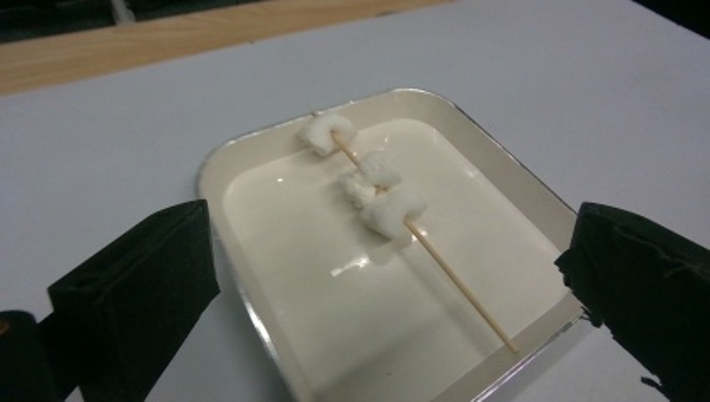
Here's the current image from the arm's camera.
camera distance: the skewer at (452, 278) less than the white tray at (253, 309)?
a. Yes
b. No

b.

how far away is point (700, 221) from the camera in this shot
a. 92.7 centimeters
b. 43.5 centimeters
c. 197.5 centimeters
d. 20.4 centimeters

d.

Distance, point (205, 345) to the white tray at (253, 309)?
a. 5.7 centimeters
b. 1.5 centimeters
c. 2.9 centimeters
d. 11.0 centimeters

c.

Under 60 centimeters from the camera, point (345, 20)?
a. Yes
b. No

a.

